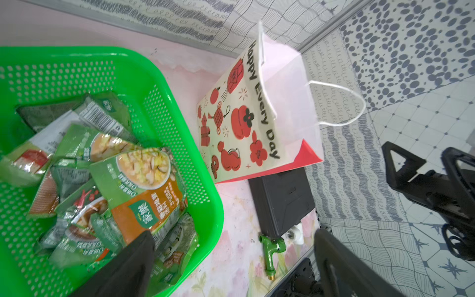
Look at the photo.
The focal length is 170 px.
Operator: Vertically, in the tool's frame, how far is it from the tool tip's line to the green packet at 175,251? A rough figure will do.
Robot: Down 18 cm.
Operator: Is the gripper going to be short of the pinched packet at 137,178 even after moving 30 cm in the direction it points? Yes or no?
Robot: No.
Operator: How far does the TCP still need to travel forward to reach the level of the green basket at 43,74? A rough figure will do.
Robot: ~20 cm.
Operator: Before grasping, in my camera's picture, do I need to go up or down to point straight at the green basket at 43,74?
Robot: Up.
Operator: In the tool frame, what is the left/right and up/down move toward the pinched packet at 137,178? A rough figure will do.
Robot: Left 16 cm, then down 8 cm.
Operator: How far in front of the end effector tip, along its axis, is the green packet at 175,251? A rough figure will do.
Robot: ~11 cm.
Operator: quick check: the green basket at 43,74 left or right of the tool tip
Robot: Left.
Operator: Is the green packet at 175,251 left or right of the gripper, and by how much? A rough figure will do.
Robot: Left 10 cm.
